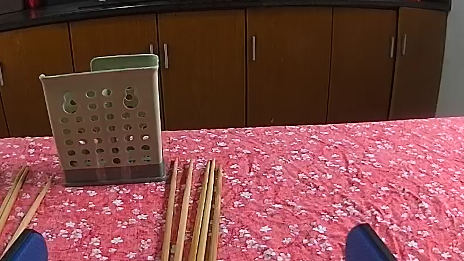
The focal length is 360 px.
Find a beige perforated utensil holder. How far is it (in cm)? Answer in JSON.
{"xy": [105, 120], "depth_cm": 39.0}
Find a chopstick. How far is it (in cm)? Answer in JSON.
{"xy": [219, 186], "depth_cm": 40.7}
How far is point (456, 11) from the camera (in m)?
1.46
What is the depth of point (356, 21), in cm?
150.8
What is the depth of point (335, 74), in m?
1.60
